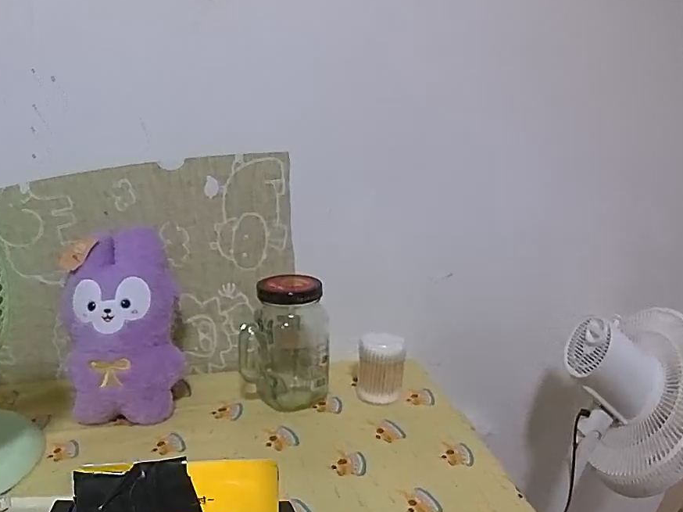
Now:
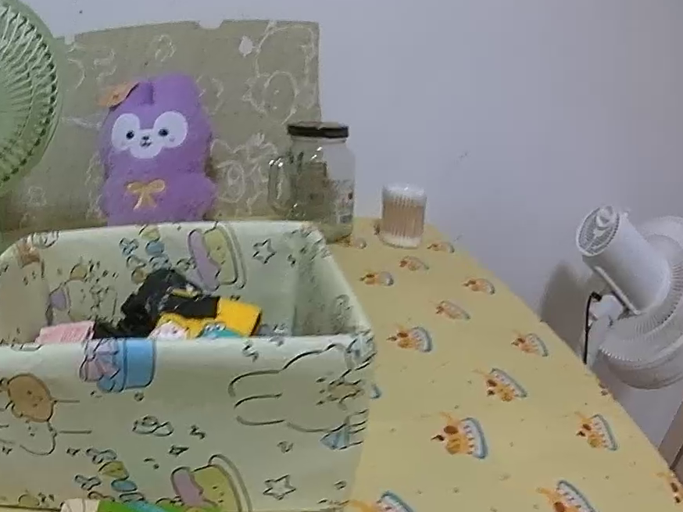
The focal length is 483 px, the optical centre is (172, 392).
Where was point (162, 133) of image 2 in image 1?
[124, 304]
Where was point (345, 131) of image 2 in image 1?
[318, 292]
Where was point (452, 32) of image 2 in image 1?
[434, 144]
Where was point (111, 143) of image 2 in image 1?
[73, 313]
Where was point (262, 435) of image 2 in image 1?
out of view
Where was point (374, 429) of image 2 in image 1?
out of view
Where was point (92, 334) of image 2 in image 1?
out of view
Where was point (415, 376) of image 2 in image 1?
out of view
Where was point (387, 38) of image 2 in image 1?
[364, 162]
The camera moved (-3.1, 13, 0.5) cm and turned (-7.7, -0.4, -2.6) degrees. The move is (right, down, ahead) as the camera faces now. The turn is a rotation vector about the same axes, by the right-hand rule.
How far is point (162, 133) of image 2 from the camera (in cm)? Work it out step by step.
In image 1: (124, 304)
Lens distortion: too large to triangulate
Estimated depth ≈ 49.4 cm
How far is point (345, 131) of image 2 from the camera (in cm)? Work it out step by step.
In image 1: (318, 292)
Lens distortion: too large to triangulate
Estimated depth ≈ 45.4 cm
